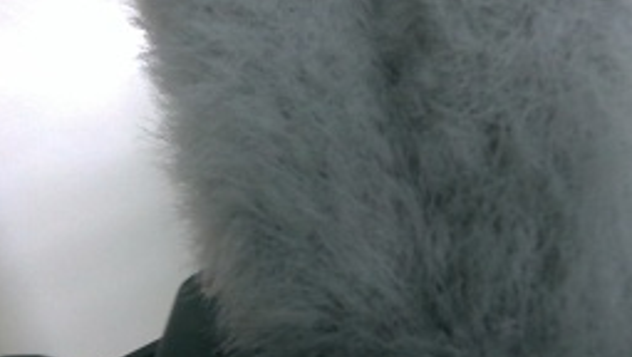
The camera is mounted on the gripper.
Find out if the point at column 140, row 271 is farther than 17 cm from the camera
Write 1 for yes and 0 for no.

0

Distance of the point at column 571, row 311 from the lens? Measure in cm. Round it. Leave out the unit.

5

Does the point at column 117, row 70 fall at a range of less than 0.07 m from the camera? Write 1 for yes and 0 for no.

0

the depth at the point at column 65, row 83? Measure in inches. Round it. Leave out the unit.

5

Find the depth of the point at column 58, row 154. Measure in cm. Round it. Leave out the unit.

13

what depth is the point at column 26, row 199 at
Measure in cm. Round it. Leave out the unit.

13

